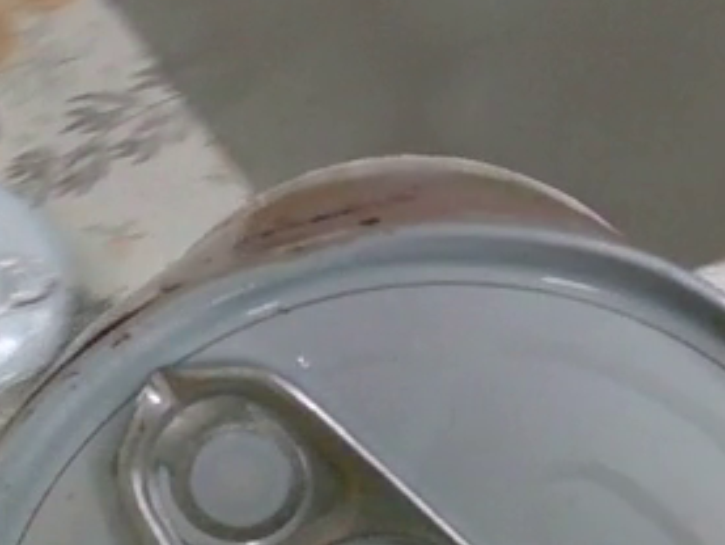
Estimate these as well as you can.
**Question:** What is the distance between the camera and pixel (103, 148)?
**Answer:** I'd say 413 millimetres.

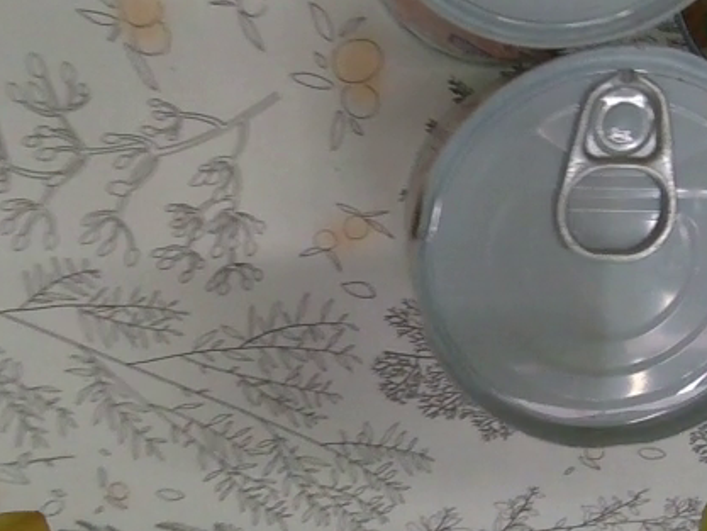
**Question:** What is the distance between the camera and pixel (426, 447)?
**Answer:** I'd say 196 millimetres.

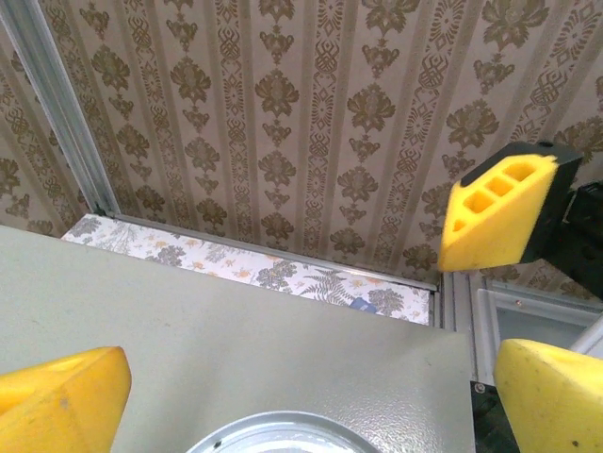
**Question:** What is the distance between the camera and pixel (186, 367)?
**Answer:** I'd say 178 millimetres.

